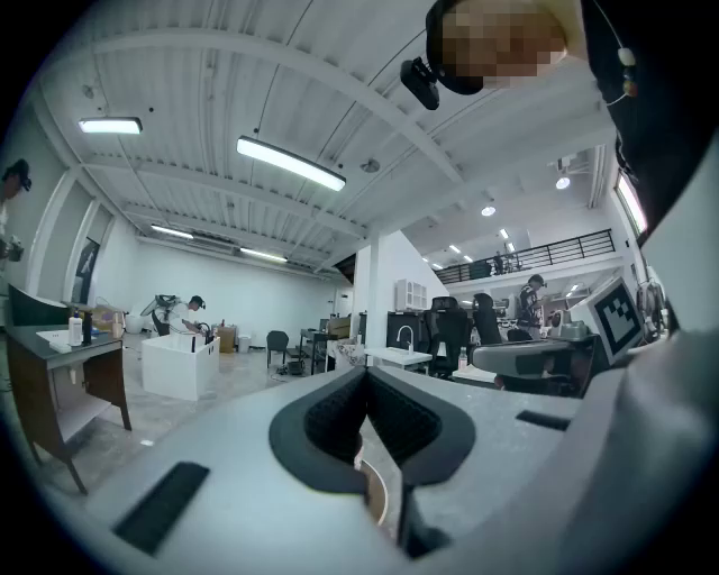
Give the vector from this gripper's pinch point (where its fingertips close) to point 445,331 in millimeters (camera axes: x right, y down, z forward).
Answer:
(936, 471, 1651)

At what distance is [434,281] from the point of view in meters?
5.017

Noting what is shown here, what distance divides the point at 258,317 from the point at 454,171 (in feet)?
17.289

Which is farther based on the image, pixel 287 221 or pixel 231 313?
pixel 231 313

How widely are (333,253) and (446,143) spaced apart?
10.849 feet

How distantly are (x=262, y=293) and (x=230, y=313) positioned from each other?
1038mm

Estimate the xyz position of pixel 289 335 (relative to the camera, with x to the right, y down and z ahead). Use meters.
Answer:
(-2.185, 1.511, 4.793)

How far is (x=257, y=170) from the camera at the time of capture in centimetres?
177.6

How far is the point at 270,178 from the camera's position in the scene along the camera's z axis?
1938mm

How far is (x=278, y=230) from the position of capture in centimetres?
338.4

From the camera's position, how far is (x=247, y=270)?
4.301 m

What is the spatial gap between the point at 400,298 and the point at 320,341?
2.001 meters

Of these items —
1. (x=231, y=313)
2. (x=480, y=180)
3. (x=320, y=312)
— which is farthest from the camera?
(x=320, y=312)

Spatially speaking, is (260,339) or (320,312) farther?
(320,312)

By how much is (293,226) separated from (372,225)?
1.587 m

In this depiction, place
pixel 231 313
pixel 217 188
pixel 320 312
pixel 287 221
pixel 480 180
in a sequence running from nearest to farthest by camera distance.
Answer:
pixel 480 180
pixel 217 188
pixel 287 221
pixel 231 313
pixel 320 312

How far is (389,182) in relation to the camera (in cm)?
200.8

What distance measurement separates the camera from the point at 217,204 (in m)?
2.345

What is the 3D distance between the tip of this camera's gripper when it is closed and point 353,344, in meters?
2.460

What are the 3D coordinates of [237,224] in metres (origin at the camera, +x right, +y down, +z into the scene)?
(-2.652, -1.318, 3.045)

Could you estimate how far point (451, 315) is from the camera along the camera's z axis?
176.8cm

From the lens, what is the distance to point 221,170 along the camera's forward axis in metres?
1.653

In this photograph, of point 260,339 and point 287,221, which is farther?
point 260,339

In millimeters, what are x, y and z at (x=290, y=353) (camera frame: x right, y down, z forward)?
(-1907, 1823, 4177)

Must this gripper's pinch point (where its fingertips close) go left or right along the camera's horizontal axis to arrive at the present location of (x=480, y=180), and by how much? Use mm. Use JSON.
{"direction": "right", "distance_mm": 1275}

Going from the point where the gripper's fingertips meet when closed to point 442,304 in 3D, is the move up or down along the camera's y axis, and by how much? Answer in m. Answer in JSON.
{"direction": "down", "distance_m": 0.170}

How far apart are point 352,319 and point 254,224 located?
2.837m
